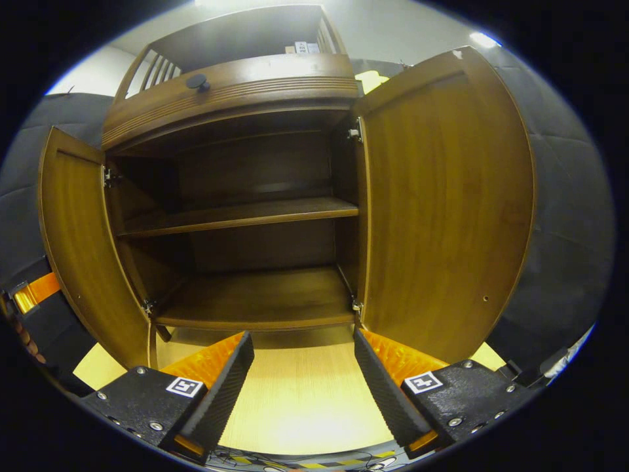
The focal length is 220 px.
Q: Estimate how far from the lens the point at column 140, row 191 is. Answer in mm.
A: Looks like 390 millimeters.
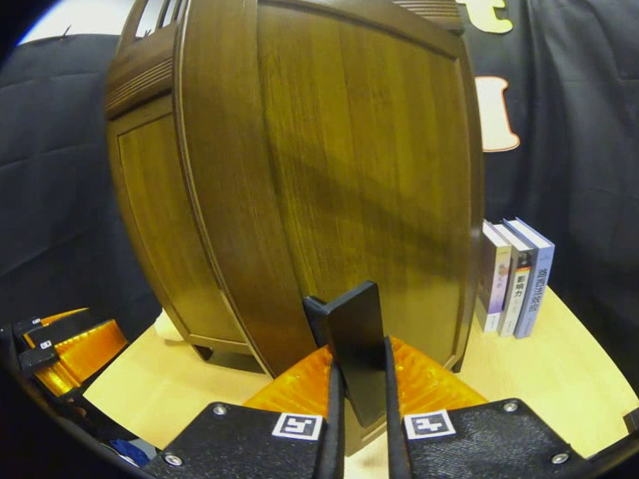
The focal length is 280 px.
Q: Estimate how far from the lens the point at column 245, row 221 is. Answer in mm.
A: Looks like 85 millimeters.
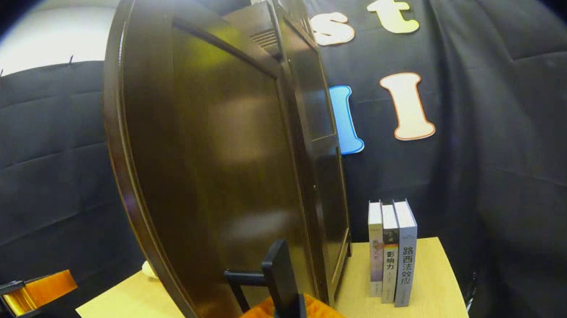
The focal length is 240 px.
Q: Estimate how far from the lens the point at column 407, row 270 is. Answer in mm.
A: Looks like 279 millimeters.
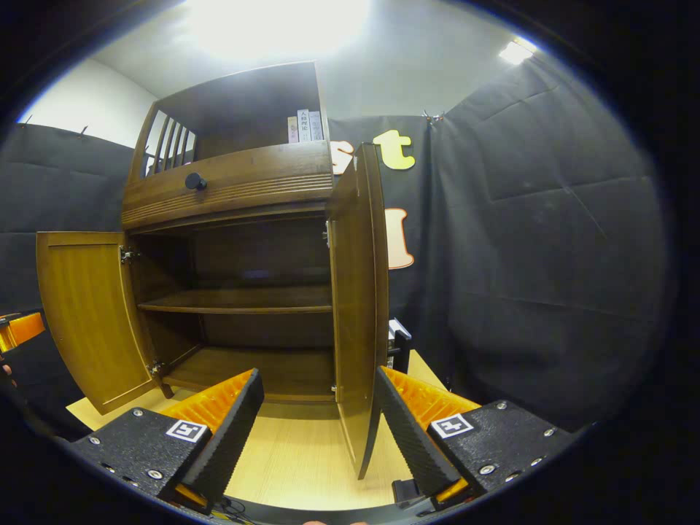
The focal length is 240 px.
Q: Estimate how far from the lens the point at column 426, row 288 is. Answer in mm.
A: Looks like 1023 millimeters.
